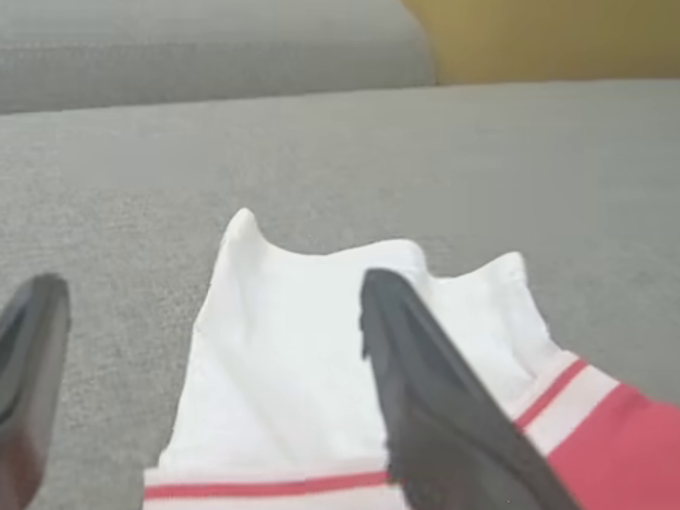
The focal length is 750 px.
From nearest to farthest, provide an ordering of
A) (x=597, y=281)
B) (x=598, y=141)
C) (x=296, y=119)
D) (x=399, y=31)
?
1. (x=597, y=281)
2. (x=296, y=119)
3. (x=598, y=141)
4. (x=399, y=31)

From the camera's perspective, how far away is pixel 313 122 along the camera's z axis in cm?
39.2

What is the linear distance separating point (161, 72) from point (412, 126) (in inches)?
8.06

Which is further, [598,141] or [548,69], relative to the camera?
[548,69]

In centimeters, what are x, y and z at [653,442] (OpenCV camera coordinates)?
(9.1, 5.5, 24.4)

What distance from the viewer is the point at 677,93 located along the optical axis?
58.3 centimetres

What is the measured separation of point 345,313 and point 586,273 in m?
0.13

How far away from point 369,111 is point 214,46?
17.5 centimetres

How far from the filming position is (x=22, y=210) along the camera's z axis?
277 mm

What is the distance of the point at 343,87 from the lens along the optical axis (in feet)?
2.02

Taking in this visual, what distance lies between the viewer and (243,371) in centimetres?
23.0

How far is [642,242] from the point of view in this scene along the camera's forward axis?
377 mm

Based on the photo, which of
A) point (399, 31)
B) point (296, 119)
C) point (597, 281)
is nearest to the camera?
point (597, 281)

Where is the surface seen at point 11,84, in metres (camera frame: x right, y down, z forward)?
(-0.217, -0.112, 0.455)

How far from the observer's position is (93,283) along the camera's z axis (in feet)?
0.84

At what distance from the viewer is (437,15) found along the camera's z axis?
70.8 cm

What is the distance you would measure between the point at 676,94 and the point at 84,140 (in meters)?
0.45

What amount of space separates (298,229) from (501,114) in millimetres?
197

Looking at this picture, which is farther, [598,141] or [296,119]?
[598,141]

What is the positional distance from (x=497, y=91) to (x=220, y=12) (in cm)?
20.8

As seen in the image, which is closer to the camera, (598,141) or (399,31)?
(598,141)

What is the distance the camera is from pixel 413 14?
72.0 cm

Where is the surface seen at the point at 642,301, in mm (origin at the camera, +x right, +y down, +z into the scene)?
(124, 18, 339)
